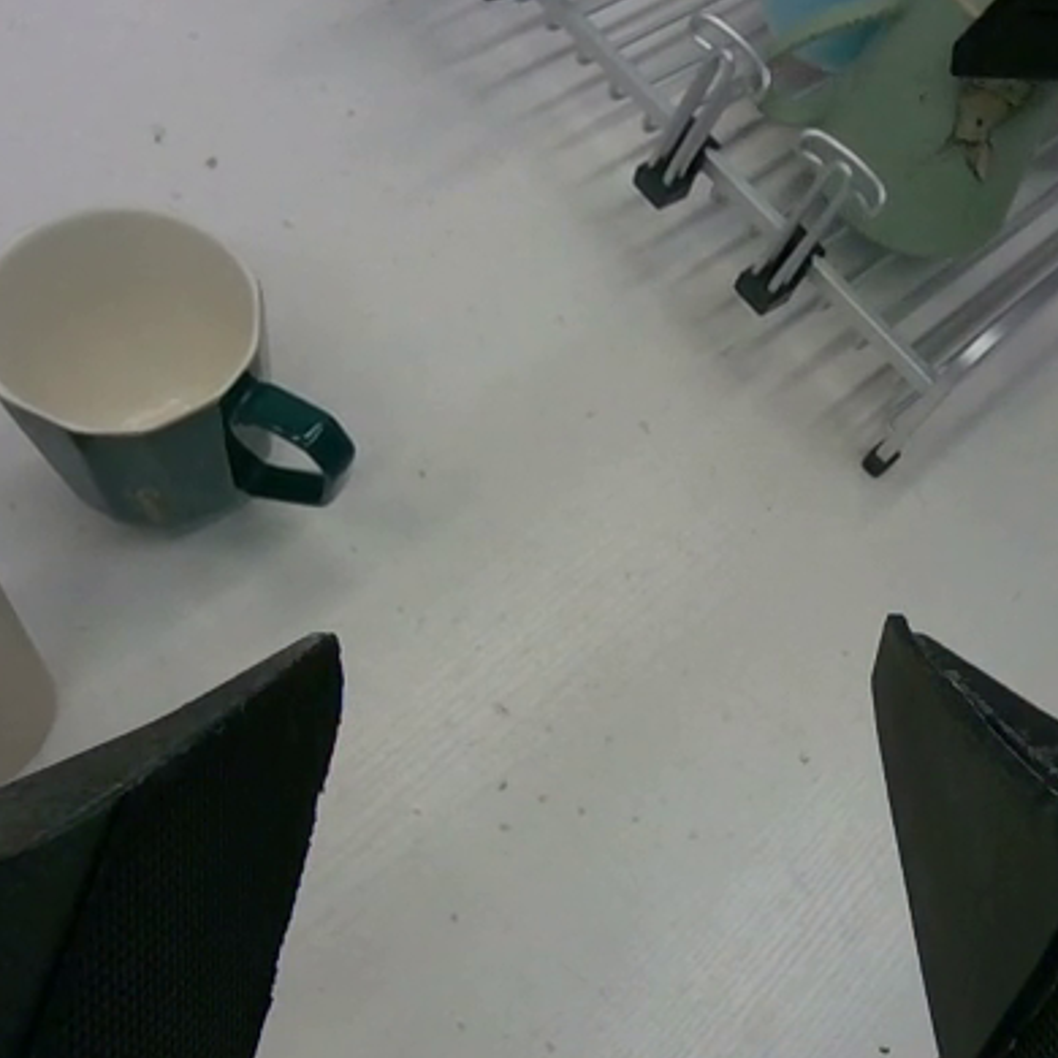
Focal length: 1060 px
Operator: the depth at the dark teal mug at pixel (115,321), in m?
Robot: Maybe 0.346 meters.
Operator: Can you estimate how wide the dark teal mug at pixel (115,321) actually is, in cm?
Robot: About 7.9 centimeters, judging by the image.
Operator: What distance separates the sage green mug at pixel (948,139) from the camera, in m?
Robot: The sage green mug at pixel (948,139) sits about 0.440 meters away.
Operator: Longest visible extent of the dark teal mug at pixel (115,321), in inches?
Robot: Best guess, 4.3 inches.
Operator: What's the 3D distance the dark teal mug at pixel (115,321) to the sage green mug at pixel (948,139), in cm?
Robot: It's about 32.7 centimeters.
